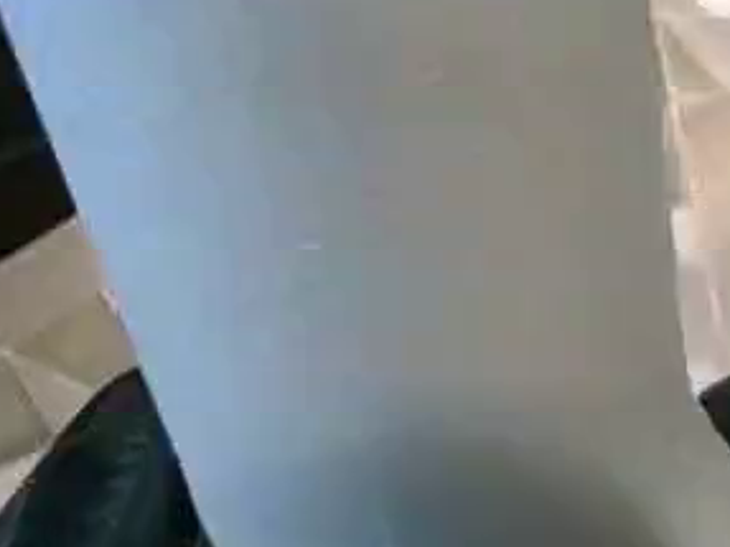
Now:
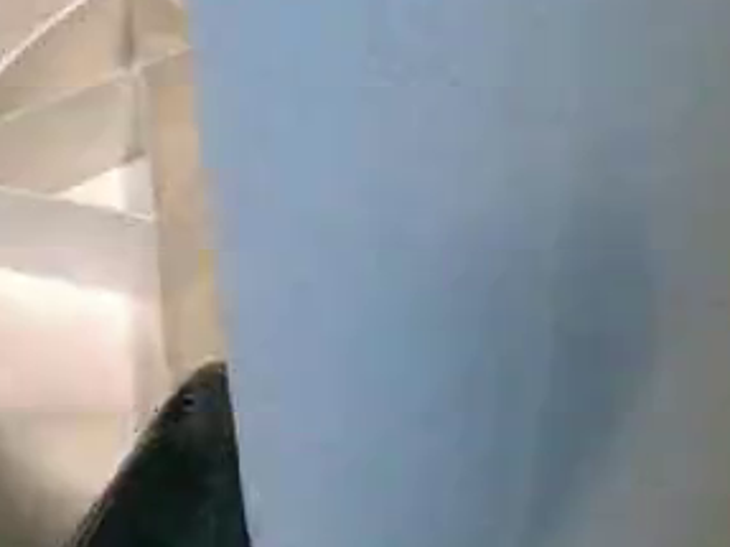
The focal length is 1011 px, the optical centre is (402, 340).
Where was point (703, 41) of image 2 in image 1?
out of view
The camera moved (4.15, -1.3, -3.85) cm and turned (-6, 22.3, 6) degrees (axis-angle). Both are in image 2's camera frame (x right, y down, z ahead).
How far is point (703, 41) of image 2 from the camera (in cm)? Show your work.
In image 1: out of view, so can't triangulate
Depth ≈ 4.2 cm
